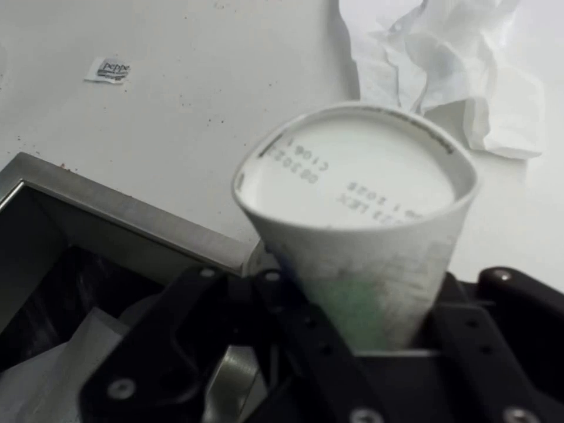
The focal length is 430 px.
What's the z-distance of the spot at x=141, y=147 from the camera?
The depth is 267 mm.
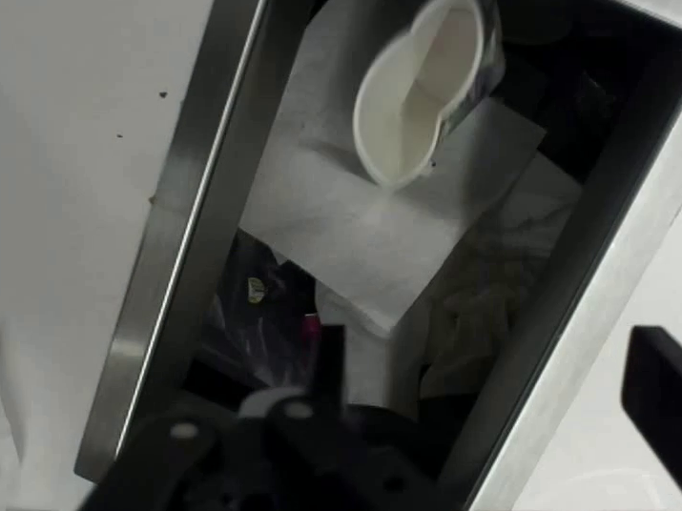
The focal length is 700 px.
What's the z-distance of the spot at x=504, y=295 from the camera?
The depth is 424 mm.
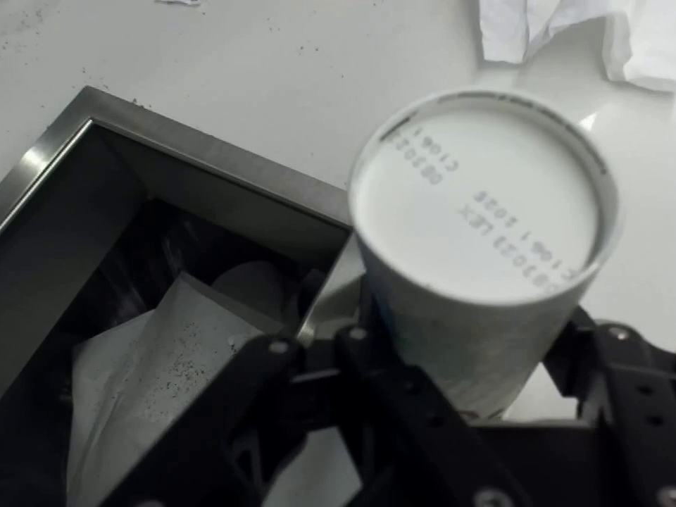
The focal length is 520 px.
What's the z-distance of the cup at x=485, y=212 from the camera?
The depth is 100 mm.
